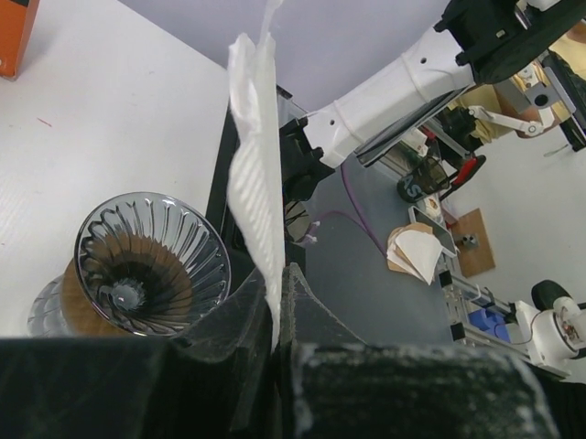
### Estimate how far the spot at 185,26 lies from the spot at 88,267 in the physical scene. Give it in cm.
57.6 cm

### Give me the range from the camera to the spot at 185,26. Give it in cm.
69.5 cm

### How far is the spot at 562,211 from me, looking through this camera (cm)?
218.5 cm

### What distance is the spot at 88,267 from the camera at (cm)?
25.6 cm

### the spot at 570,312 further than 190 cm from cam
No

### Which lies at a shorter distance from the camera: the spot at 379,358 or the spot at 344,236?
The spot at 379,358

### What's the distance from my viewpoint to the spot at 554,330 (cm)?
87.3 cm

### Please determine how far apart the spot at 570,312 and the spot at 562,211 are. Give it in cm.
158.4 cm

